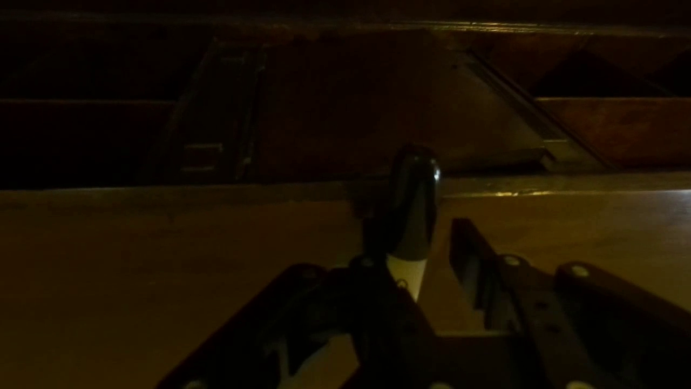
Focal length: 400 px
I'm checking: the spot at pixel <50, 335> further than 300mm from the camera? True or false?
false
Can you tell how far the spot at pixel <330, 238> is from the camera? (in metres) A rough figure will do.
approx. 0.17m
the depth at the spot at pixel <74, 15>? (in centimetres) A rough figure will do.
approx. 33cm
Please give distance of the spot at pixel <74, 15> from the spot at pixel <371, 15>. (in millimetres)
approx. 253mm
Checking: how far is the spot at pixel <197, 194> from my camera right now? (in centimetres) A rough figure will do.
approx. 16cm
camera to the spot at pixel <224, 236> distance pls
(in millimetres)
approx. 166mm
